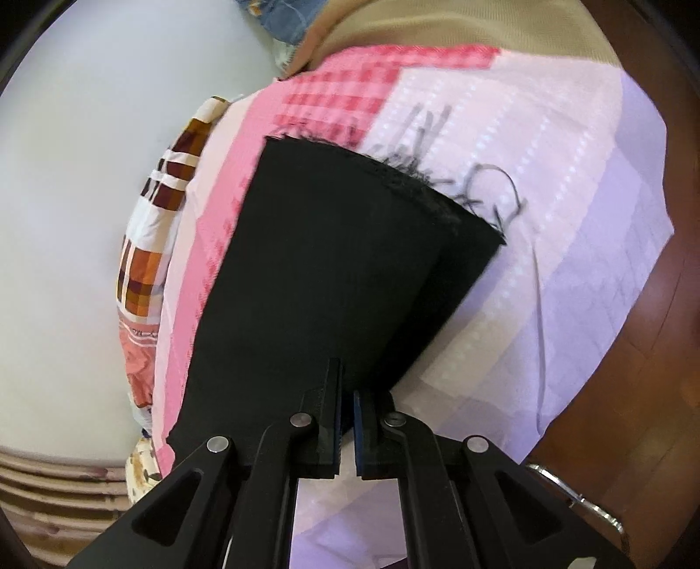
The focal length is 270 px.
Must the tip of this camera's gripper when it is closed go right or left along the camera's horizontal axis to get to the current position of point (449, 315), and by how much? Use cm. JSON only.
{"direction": "right", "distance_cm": 4.1}

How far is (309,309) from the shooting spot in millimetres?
151

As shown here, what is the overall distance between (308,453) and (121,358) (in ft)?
3.27

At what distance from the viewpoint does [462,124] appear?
10.0 cm

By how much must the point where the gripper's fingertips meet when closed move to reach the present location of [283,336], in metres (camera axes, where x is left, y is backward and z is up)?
(0.041, -0.033, 0.012)

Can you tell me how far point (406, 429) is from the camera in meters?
0.07

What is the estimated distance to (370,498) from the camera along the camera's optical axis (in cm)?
12.2

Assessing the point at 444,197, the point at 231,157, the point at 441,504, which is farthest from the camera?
the point at 231,157

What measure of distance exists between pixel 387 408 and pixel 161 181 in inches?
24.84

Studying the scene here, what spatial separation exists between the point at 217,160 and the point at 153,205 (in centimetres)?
23.0

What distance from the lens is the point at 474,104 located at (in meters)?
0.10

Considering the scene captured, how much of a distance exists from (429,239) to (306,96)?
0.663ft

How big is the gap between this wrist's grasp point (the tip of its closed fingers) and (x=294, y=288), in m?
0.06

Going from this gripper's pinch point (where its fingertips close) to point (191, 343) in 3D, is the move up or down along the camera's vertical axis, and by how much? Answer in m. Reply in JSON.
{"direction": "down", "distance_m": 0.031}

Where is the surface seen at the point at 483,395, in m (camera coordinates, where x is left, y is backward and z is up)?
(-0.055, -0.096, -0.040)

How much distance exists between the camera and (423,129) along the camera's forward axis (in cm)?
11.4

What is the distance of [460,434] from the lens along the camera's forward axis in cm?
10.0

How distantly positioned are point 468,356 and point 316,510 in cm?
15.2

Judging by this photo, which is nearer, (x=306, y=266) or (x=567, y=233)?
(x=567, y=233)

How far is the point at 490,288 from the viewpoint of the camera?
0.10 meters

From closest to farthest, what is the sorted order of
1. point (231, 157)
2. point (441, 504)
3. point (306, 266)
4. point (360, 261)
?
point (441, 504) → point (360, 261) → point (306, 266) → point (231, 157)

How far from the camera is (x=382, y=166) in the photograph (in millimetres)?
125

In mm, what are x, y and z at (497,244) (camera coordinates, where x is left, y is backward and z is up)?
(-59, -94, 21)

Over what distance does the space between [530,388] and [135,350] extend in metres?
0.83

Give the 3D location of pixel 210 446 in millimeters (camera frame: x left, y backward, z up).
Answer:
(40, -62, -43)

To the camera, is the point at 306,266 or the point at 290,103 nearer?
the point at 306,266

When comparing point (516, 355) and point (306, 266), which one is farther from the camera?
point (306, 266)
